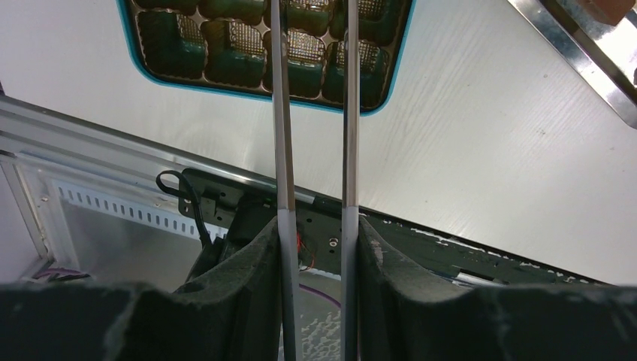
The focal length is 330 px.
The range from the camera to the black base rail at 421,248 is 39.1 cm.
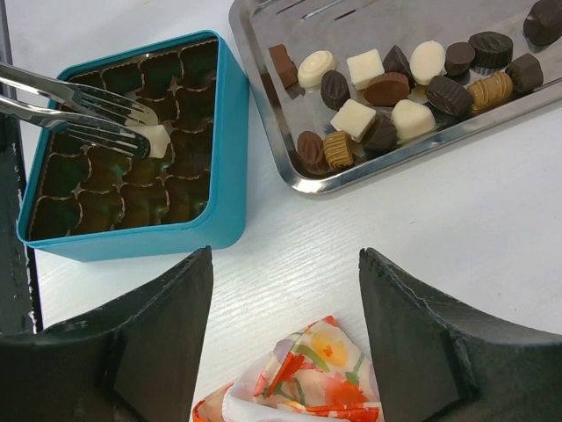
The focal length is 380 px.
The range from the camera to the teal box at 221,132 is 29.5 cm.
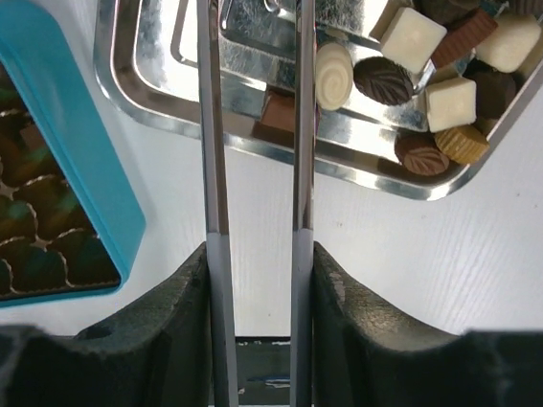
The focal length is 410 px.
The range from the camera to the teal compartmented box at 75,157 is 23.0 cm.
